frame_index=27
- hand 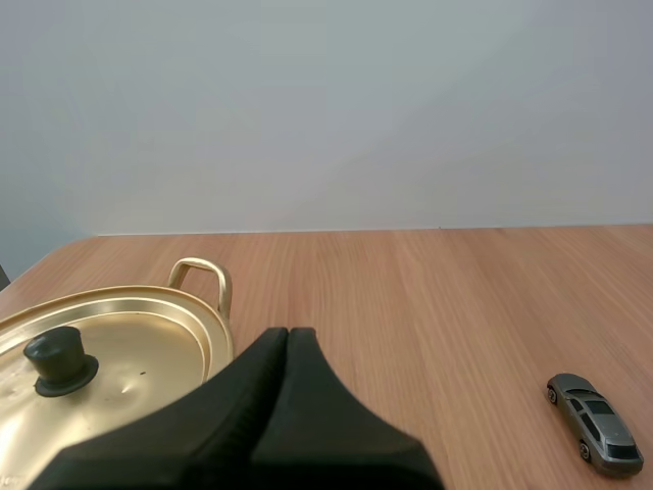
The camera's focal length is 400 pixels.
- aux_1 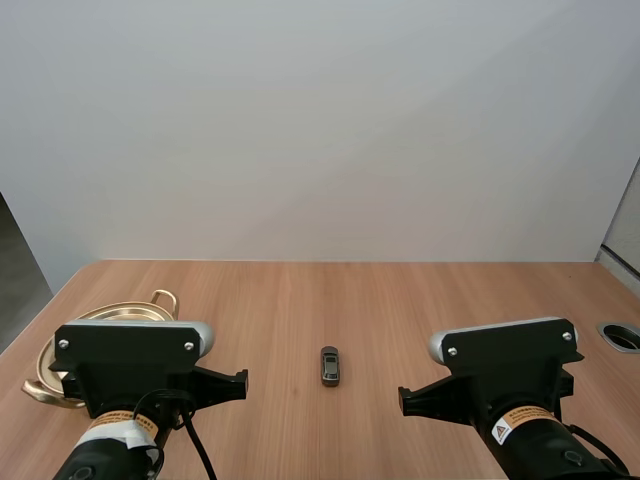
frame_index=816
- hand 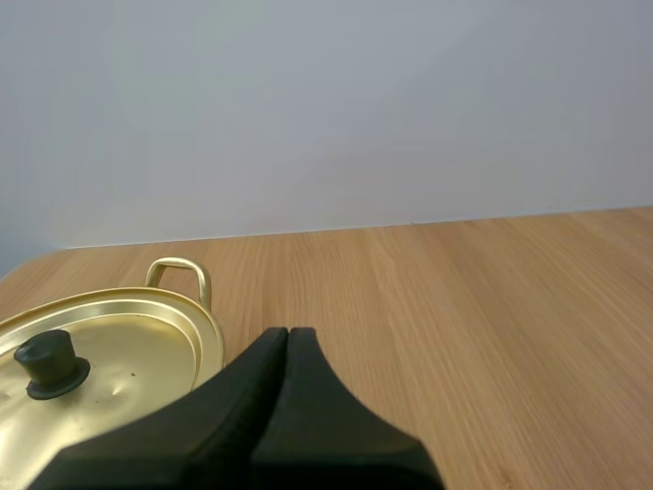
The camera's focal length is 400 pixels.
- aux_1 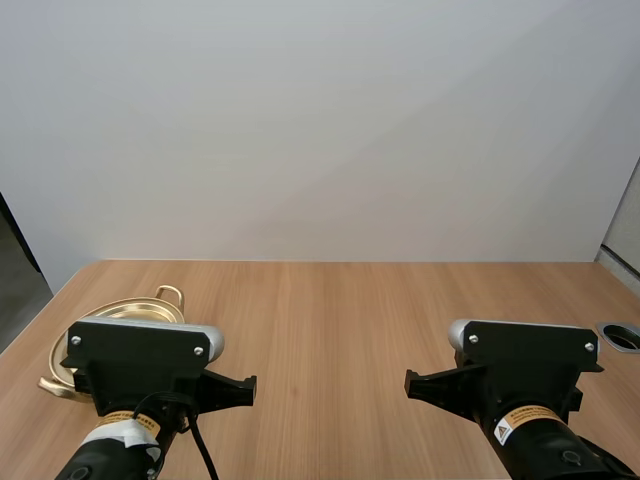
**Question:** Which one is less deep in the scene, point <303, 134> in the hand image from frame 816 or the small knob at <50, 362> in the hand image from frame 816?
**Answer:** The small knob at <50, 362> in the hand image from frame 816.

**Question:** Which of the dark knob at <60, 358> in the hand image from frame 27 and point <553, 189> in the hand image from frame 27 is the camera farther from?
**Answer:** Point <553, 189> in the hand image from frame 27.

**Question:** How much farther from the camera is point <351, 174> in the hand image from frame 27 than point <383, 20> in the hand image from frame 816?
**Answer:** 7.6 centimetres.

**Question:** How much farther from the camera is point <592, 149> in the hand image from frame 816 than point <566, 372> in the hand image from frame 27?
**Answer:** 19.0 centimetres.

